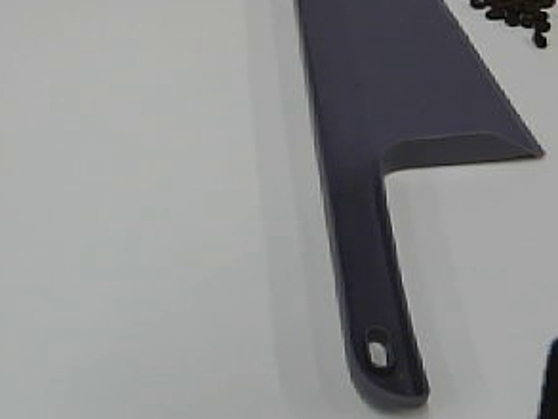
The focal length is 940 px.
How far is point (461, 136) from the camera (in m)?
0.488
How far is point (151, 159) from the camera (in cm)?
49.5
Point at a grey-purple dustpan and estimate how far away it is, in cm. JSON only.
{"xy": [385, 113], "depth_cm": 50.4}
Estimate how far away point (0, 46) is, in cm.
56.3
